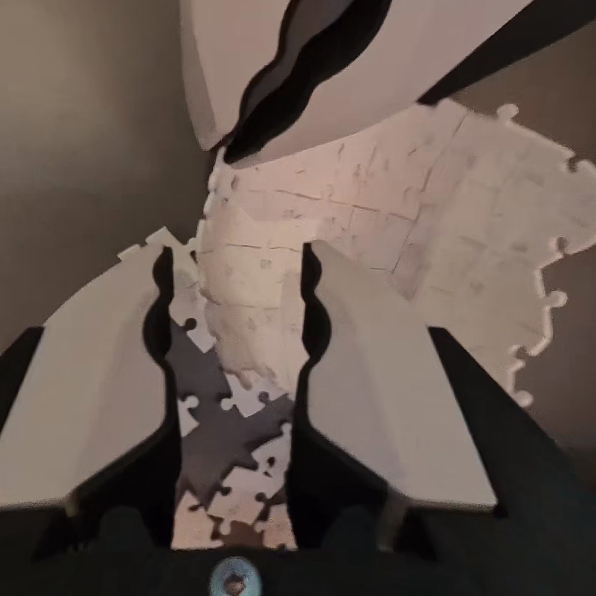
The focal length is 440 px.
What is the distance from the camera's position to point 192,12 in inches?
3.55

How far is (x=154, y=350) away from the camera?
0.276 feet

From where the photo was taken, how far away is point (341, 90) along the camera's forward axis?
105 millimetres

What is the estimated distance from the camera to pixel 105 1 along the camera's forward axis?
15.9 cm

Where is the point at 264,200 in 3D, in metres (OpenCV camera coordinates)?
(-0.016, -0.041, 0.179)

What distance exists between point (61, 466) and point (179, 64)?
6.51 inches

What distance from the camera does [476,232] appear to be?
0.18 meters

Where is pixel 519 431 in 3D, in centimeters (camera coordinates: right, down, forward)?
(3.4, 2.1, 7.7)

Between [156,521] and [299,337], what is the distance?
0.378 ft

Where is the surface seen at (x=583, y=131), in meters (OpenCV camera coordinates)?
(0.146, -0.088, 0.250)

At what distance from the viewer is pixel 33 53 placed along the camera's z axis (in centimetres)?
15.4

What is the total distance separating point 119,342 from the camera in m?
0.09

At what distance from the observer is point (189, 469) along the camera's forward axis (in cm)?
21.1

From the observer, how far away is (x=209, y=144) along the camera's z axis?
12.7 centimetres
